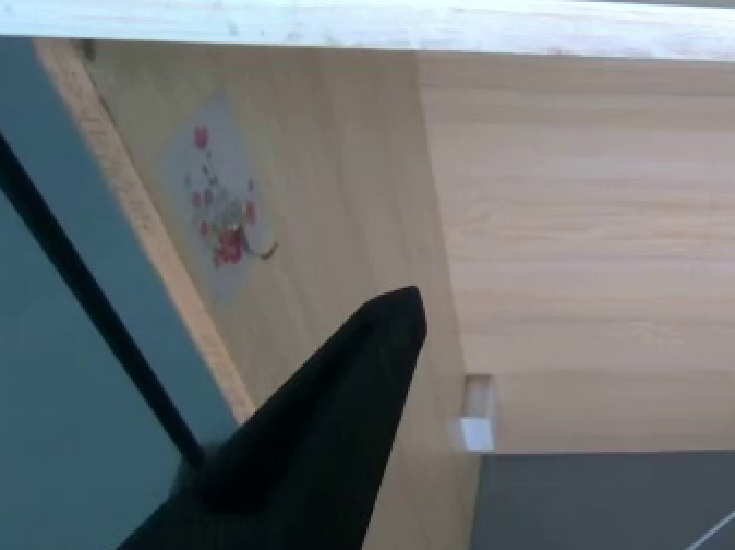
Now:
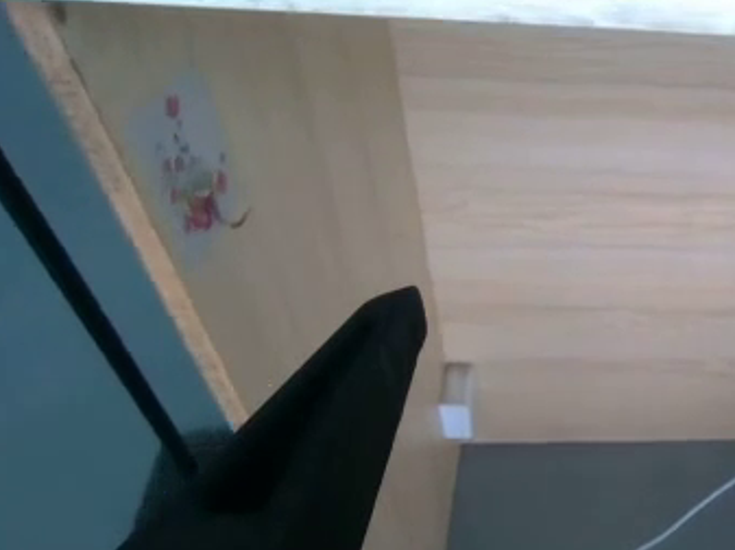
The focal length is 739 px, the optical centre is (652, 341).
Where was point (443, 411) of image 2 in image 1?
[465, 424]
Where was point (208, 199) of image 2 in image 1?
[237, 231]
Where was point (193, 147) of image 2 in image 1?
[221, 178]
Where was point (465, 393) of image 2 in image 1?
[487, 406]
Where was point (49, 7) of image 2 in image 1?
[78, 46]
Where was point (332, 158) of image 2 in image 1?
[358, 178]
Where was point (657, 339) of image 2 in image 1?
[681, 350]
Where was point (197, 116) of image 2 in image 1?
[226, 147]
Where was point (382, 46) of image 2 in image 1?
[406, 61]
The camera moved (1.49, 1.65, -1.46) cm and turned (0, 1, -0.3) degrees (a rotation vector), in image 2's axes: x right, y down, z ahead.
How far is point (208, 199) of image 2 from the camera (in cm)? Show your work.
In image 1: (237, 231)
Lens distortion: small
With the camera's turn undone = (237, 231) rotated by (0, -1, 0.3) degrees = (220, 228)
Disparity in y = 228 - 199 = 29 px
Pixels from centre = 228 - 341 = -113 px
Depth = (focal length · move down - pixels from centre · move ahead) / disparity = (739 · 1.65 - (-113) · (-1.46)) / 29 = (1219.35 - 164.98) / 29 = 1054.37 / 29 = 36.4 cm
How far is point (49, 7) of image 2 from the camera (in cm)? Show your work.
In image 1: (78, 46)
Lens distortion: small
With the camera's turn undone = (78, 46) rotated by (0, -1, 0.3) degrees = (59, 39)
Disparity in y = 39 - 7 = 32 px
Pixels from centre = 39 - 341 = -302 px
Depth = (focal length · move down - pixels from centre · move ahead) / disparity = (739 · 1.65 - (-302) · (-1.46)) / 32 = (1219.35 - 440.92) / 32 = 778.43 / 32 = 24.3 cm
